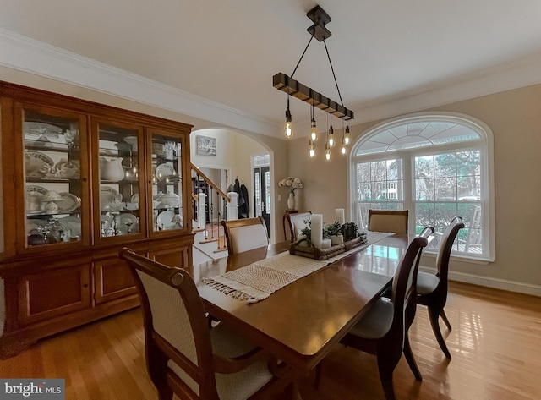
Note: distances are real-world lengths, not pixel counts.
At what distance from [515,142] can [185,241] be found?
402cm

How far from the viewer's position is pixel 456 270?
3.12m

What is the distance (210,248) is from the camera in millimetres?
3789

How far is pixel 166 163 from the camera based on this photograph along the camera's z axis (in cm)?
280

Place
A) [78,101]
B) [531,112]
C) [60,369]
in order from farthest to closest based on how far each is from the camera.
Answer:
[531,112], [78,101], [60,369]

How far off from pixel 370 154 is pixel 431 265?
1.87 m

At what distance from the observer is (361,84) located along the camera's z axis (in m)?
3.03

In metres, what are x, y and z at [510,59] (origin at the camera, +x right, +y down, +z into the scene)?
(2.60, -1.52, 2.53)

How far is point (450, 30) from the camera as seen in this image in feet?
6.65

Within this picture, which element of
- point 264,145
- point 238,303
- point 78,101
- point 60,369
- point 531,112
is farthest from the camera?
point 264,145

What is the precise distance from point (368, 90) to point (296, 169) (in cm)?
194

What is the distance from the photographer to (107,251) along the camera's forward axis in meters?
2.23

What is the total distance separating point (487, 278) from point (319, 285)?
2.97 metres

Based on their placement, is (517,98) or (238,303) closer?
(238,303)

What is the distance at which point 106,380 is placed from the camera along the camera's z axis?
1559 millimetres

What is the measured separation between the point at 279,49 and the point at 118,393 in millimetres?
2953

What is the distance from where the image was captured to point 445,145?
321 centimetres

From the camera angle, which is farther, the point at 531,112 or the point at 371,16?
the point at 531,112

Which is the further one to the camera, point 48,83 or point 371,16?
point 48,83

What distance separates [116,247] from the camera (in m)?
2.28

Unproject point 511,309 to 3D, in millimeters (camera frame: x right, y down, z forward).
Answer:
(2433, 1108, 2359)

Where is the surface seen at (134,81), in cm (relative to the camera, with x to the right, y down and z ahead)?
(-156, -136, 270)

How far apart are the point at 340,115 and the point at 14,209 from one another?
279cm
